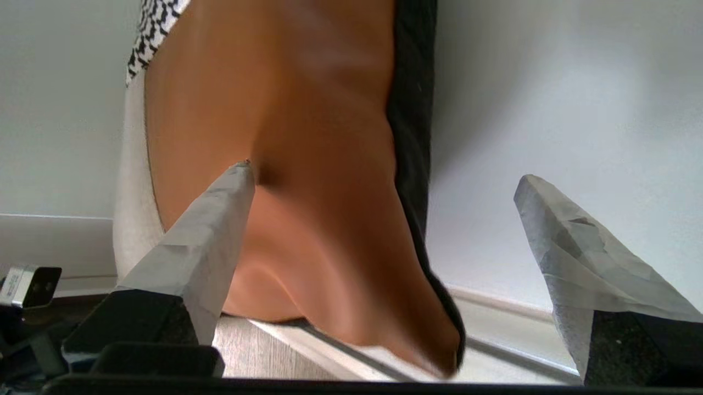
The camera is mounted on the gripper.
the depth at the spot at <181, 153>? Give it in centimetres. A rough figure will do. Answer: 20 cm
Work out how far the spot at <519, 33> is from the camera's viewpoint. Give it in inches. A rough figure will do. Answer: 7 in
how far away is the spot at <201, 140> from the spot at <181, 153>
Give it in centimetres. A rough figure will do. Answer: 3 cm
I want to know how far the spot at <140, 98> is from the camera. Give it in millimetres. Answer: 250 mm
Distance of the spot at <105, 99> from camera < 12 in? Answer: nope
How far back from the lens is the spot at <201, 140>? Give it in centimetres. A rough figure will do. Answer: 18 cm
